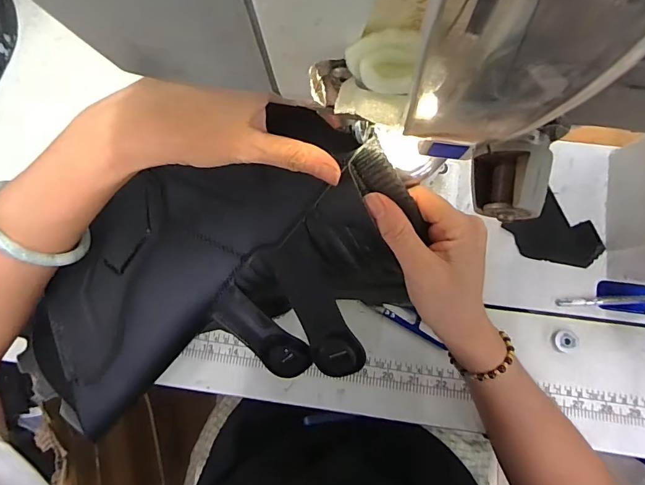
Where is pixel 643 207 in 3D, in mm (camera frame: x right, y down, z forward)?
(307, -34, 399)

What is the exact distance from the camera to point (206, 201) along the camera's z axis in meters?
0.284

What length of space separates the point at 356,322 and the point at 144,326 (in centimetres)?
20.4

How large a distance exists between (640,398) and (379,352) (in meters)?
0.253

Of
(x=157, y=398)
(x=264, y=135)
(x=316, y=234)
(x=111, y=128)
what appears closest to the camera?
(x=111, y=128)

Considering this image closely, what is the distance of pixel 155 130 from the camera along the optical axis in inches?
8.79

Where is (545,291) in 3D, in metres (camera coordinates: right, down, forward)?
(0.228, 0.050, 0.426)

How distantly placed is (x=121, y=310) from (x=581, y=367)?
0.416 m

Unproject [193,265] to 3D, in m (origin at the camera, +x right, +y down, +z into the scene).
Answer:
(-0.090, 0.016, 0.291)

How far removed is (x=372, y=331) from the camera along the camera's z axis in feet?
1.371

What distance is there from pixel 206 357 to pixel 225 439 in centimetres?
20.8

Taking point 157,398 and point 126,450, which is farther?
point 157,398

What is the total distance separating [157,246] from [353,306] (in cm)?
20.8

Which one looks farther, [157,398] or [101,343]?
[157,398]

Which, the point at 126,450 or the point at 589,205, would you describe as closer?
the point at 589,205

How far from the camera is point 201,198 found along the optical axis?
0.285m

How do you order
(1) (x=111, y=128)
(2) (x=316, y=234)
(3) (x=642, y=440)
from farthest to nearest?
(3) (x=642, y=440)
(2) (x=316, y=234)
(1) (x=111, y=128)

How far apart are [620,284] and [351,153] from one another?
329 millimetres

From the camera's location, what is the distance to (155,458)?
748mm

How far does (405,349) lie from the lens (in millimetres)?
414

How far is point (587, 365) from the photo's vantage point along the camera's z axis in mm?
409

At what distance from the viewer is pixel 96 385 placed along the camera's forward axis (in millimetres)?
288

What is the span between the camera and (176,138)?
229 millimetres
